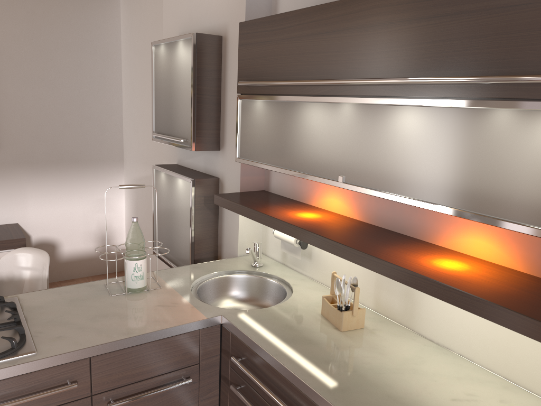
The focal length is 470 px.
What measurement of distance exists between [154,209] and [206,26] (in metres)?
1.18

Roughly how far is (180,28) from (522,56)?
2.26 metres

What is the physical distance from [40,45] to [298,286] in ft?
10.5

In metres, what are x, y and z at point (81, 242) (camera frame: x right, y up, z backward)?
(-1.79, -0.37, -4.43)

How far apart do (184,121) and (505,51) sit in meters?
1.79

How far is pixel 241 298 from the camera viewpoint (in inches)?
90.1

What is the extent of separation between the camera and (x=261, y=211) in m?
2.02

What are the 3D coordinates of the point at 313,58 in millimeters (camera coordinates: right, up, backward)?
(149, 499, -1617)

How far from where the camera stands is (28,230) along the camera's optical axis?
4153 mm

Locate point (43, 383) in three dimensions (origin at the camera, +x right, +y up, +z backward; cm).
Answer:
(-72, -57, -148)

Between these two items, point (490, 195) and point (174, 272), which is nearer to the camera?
point (490, 195)

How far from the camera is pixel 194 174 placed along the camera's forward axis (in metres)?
2.67

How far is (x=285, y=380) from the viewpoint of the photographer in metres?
1.48

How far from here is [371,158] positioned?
1443mm

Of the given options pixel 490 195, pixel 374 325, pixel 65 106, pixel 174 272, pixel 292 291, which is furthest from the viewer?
pixel 65 106

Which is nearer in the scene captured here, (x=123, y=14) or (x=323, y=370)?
(x=323, y=370)

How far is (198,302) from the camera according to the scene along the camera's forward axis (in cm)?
192

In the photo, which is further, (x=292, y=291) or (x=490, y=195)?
(x=292, y=291)

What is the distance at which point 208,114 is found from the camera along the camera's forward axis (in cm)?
249

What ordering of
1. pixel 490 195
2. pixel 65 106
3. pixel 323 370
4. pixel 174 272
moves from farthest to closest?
pixel 65 106 > pixel 174 272 > pixel 323 370 > pixel 490 195

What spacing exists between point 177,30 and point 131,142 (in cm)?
161

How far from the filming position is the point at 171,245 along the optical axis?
284cm

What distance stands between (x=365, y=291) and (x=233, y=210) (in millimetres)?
703
